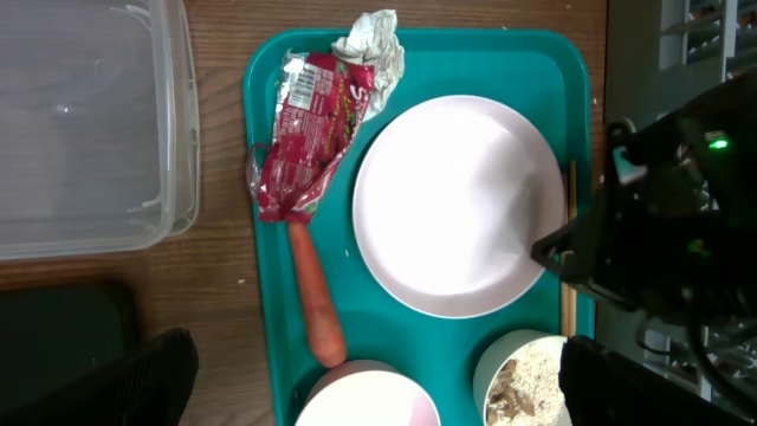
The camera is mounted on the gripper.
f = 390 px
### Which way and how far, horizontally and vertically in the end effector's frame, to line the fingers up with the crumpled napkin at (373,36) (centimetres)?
left: 0.5 centimetres; up: 6.6 centimetres

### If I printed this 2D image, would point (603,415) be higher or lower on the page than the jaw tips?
lower

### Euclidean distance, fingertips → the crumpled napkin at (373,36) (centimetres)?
24.2 centimetres

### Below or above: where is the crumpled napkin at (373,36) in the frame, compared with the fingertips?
above

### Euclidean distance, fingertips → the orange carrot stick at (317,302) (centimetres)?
21.9 centimetres

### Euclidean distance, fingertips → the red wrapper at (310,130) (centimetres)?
22.8 centimetres

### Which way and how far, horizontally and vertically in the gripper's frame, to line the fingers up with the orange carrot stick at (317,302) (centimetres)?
left: 4.9 centimetres; down: 12.5 centimetres

